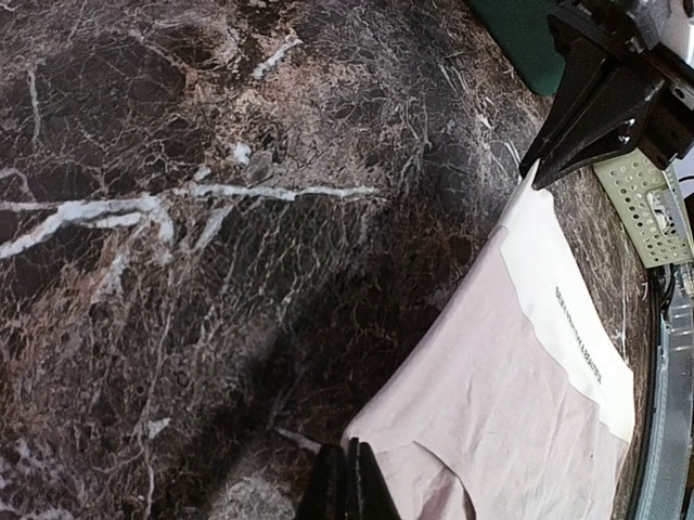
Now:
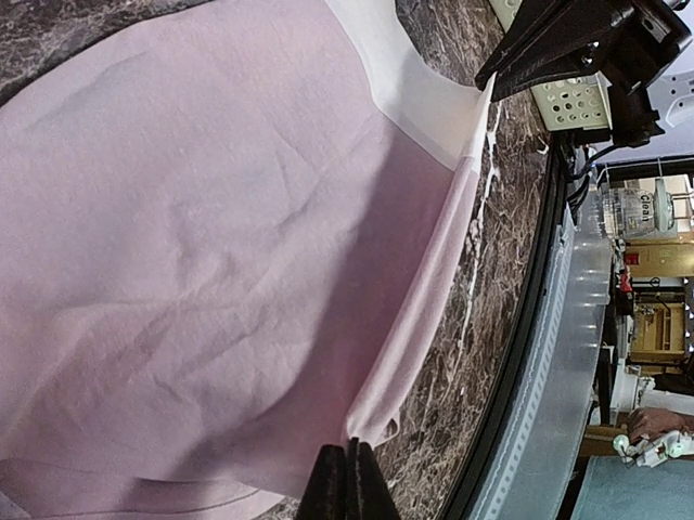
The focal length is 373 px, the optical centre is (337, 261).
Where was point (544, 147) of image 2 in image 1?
[645, 287]
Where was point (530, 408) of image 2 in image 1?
[649, 495]
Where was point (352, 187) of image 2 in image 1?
[579, 466]
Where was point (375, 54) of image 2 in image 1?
[580, 362]
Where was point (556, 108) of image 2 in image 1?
[652, 251]
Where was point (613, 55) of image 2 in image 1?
moved
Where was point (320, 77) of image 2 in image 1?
[564, 414]
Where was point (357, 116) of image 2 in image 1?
[578, 422]
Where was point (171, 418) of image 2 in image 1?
out of view
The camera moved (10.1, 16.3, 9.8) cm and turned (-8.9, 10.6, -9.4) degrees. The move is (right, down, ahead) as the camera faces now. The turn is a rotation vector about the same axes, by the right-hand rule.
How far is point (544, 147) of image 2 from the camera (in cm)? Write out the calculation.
Match in image 1: (645, 287)
Lens distortion: too large to triangulate
Depth ≈ 36.8 cm
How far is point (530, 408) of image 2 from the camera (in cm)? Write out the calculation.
Match in image 1: (649, 495)
Lens distortion: too large to triangulate
Depth ≈ 30.6 cm
